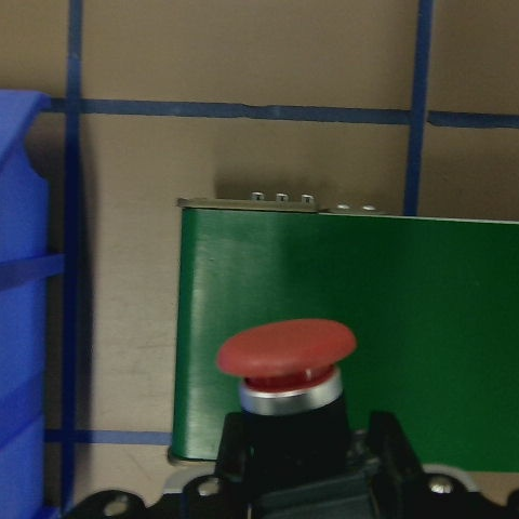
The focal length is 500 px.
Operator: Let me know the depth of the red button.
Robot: 12.9 centimeters
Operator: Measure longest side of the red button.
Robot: 4.1 centimeters
